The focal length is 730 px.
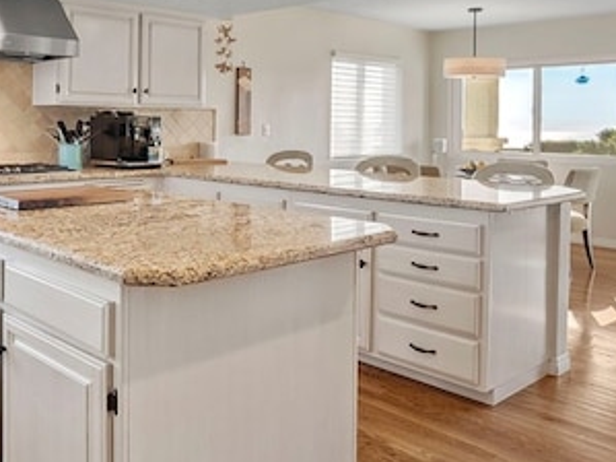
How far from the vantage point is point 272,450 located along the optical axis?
6.73 ft

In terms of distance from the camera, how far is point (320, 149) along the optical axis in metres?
7.26

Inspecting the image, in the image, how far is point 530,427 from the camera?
3.03 metres

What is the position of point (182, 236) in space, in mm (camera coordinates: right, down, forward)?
(-352, 14, 1991)

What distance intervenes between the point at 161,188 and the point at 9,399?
2999 mm

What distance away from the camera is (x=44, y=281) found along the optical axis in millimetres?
1854

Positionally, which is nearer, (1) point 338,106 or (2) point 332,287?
(2) point 332,287

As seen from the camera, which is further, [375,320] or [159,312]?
[375,320]

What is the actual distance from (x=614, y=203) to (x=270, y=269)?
6834 millimetres

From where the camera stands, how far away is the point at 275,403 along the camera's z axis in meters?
2.04

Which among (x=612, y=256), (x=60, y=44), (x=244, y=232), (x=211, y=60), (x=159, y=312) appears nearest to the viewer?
(x=159, y=312)

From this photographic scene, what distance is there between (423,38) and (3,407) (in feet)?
25.1

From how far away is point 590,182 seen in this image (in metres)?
6.92

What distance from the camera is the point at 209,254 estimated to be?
172 centimetres

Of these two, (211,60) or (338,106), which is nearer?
(211,60)

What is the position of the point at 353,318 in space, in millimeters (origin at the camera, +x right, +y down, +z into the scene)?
(135, 273, 2290)

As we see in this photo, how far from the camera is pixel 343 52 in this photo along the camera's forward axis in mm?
7459

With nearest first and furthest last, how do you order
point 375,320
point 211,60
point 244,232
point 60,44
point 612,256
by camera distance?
point 244,232 < point 375,320 < point 60,44 < point 211,60 < point 612,256

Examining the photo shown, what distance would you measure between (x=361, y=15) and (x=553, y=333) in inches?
188

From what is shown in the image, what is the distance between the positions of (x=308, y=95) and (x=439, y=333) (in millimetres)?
4150

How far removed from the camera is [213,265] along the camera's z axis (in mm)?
1632

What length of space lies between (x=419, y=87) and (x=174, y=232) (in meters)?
7.19

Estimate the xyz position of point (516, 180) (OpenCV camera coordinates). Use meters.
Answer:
(1.22, -0.30, 4.53)
